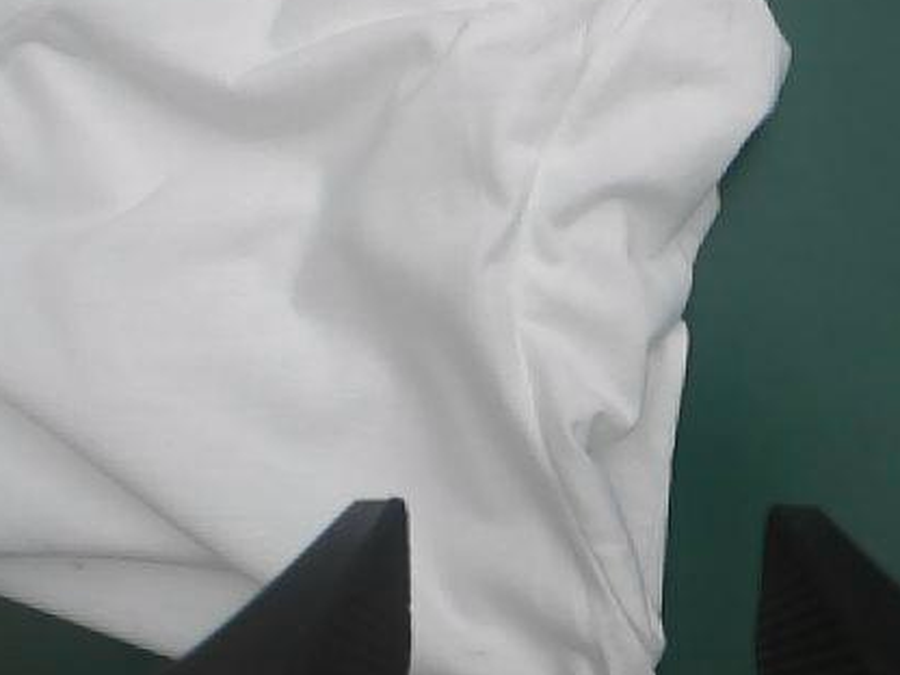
Prompt: How far away is the wrinkled sleeve at pixel (600,260) from the hand's fingertips?
Response: 193 mm

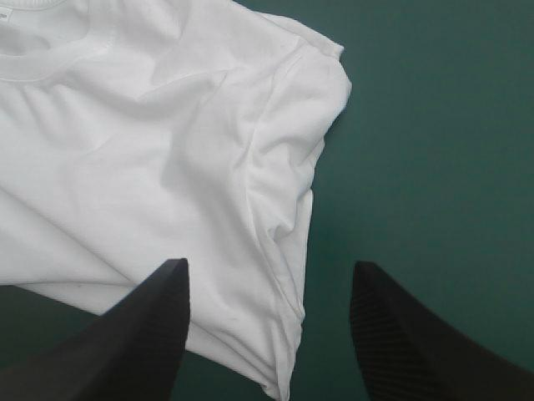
Prompt: How far away is the collar at pixel (42,58) from the hand's fingertips?
Response: 308 mm

